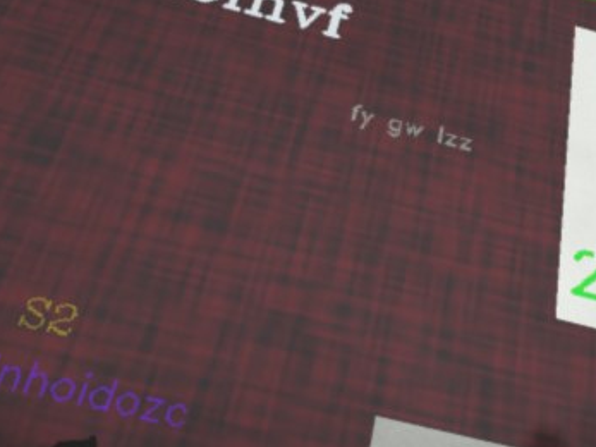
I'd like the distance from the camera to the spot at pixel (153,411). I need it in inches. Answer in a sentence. Along the camera's viewing axis, the spot at pixel (153,411) is 5.5 in out.
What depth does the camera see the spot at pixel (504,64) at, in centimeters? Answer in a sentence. The range from the camera to the spot at pixel (504,64) is 18.4 cm.
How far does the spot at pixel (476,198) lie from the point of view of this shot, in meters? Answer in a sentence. In camera coordinates, the spot at pixel (476,198) has a depth of 0.166 m.
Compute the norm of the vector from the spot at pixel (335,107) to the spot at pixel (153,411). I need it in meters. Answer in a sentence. Going straight from the spot at pixel (335,107) to the spot at pixel (153,411) covers 0.074 m.
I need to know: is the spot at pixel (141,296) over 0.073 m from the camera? yep
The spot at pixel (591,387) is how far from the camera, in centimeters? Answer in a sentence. The spot at pixel (591,387) lies at roughly 14.8 cm from the camera.
